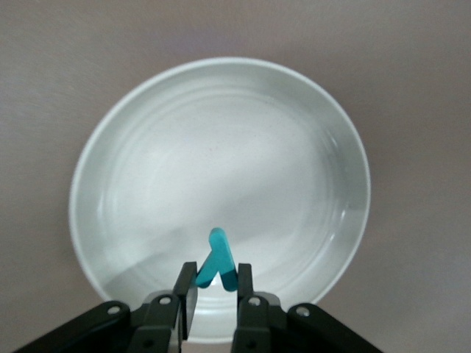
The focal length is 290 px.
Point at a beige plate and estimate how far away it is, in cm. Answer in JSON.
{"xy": [132, 147], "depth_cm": 18.1}
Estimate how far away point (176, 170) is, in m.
0.195
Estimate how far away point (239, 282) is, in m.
0.136
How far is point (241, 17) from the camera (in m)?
0.183
